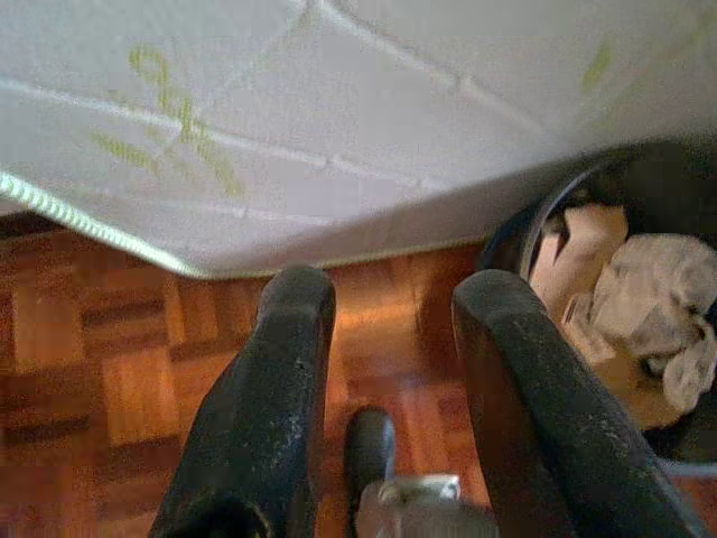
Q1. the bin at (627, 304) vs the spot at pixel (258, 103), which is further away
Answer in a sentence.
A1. Of the bin at (627, 304) and the spot at pixel (258, 103), the one sitting further away is the bin at (627, 304).

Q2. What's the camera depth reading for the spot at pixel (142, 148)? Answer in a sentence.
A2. The spot at pixel (142, 148) has a depth from the camera of 24 cm.

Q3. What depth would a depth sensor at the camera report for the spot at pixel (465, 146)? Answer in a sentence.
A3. The camera is separated from the spot at pixel (465, 146) by 31 cm.

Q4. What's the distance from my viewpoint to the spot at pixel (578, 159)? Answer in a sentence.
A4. In this image, the depth of the spot at pixel (578, 159) is roughly 40 cm.

